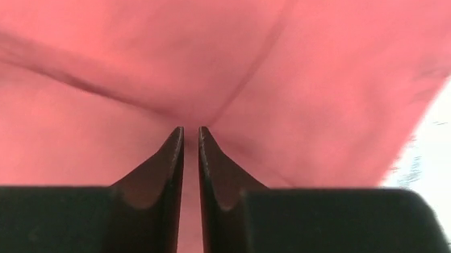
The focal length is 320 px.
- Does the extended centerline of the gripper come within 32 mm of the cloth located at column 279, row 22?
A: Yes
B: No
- B: No
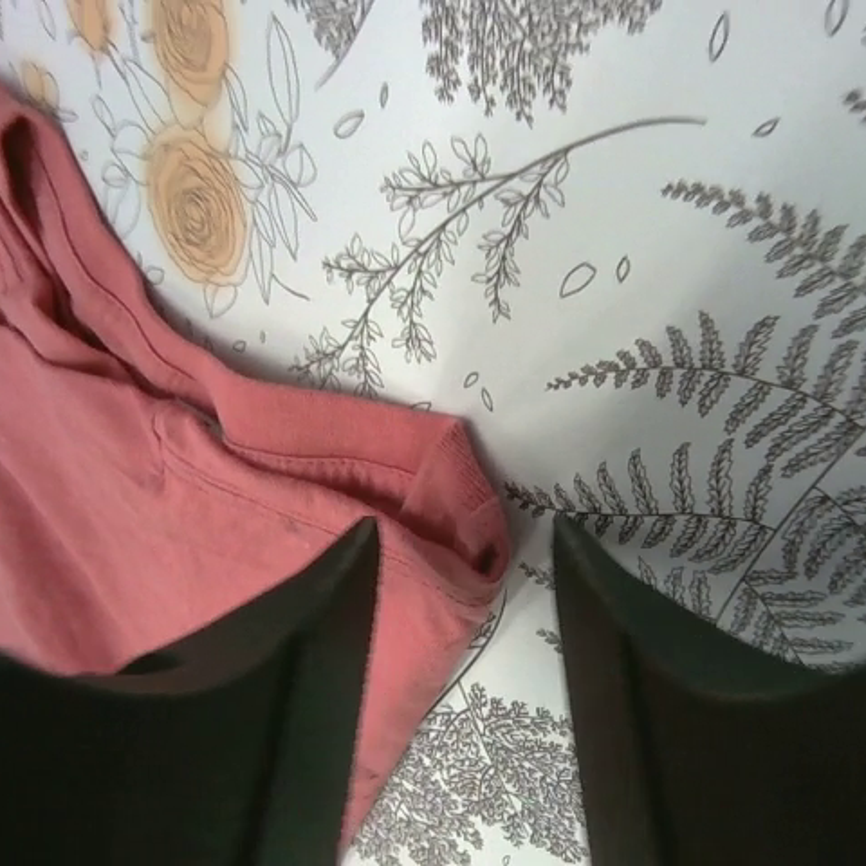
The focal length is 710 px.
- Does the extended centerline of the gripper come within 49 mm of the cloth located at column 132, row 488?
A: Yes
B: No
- B: No
